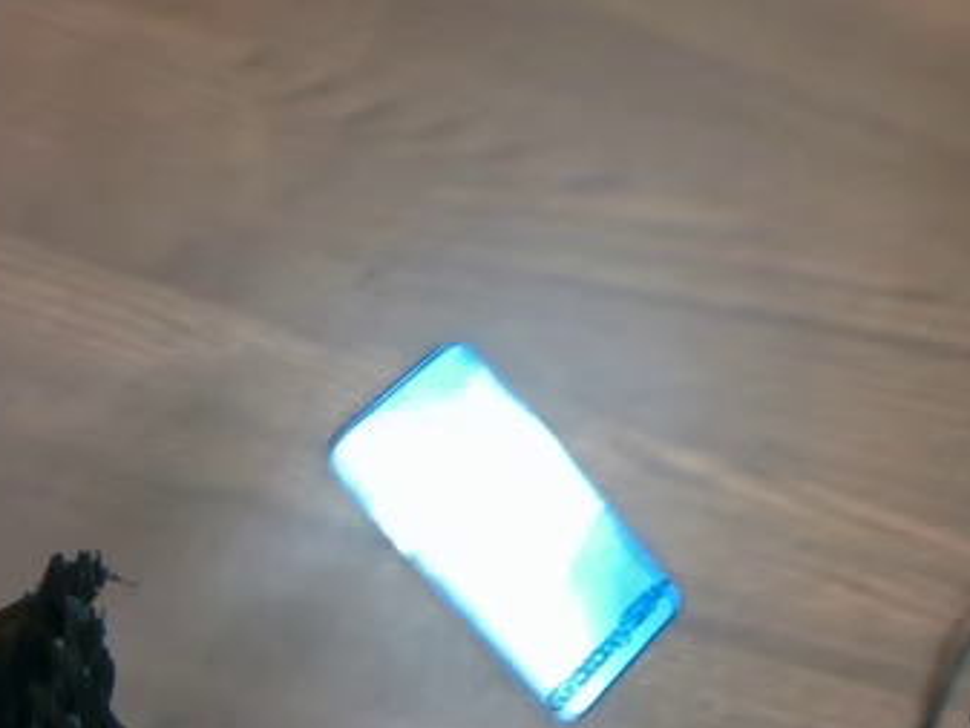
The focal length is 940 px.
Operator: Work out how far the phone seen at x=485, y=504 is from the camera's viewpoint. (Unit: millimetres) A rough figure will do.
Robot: 404 mm.
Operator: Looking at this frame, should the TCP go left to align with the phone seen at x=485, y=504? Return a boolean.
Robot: True
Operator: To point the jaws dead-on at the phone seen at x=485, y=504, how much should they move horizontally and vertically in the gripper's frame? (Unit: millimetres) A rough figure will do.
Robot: Left: 33 mm, down: 181 mm.
